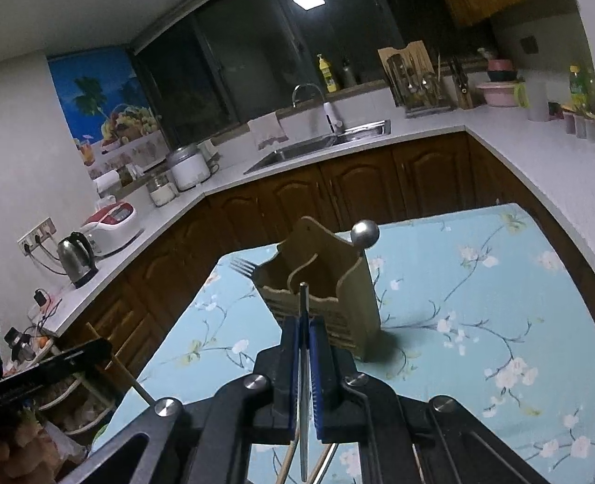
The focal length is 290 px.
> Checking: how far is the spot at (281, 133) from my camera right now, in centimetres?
~183.8 centimetres.
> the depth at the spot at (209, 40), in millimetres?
~1758 millimetres.
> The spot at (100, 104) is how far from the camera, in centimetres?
~161.8 centimetres.
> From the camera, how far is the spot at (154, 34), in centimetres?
~173.9 centimetres.
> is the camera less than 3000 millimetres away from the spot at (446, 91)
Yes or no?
Yes.
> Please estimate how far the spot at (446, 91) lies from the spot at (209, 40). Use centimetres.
~174.2 centimetres.
